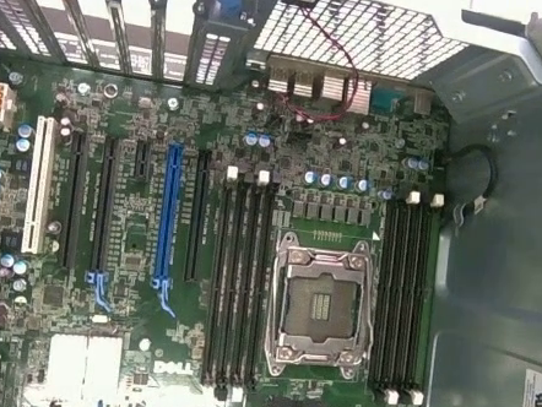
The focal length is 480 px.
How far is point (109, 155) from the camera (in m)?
0.315
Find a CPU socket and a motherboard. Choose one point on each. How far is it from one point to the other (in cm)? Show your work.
CPU socket: at (318, 325), depth ≈ 35.1 cm
Motherboard: at (215, 255), depth ≈ 33.6 cm
Difference across the image ≈ 8.9 cm
Depth difference = 35.1 - 33.6 = 1.5 cm
Total distance = √(difference across the image² + depth difference²) = √(8.9² + 1.5²) = 9.0 cm
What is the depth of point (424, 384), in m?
0.371
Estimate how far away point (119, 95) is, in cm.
32.3
